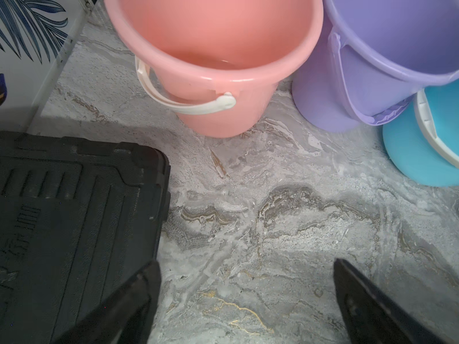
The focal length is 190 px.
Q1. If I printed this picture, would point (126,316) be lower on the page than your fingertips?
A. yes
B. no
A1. A. yes

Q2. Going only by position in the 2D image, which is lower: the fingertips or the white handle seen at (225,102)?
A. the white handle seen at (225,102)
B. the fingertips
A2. B. the fingertips

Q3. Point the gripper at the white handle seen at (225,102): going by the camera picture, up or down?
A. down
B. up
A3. B. up

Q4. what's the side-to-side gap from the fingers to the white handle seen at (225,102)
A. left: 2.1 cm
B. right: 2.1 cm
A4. A. left: 2.1 cm

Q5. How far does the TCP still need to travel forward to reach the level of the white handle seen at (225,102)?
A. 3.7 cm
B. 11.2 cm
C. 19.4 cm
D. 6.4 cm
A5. B. 11.2 cm

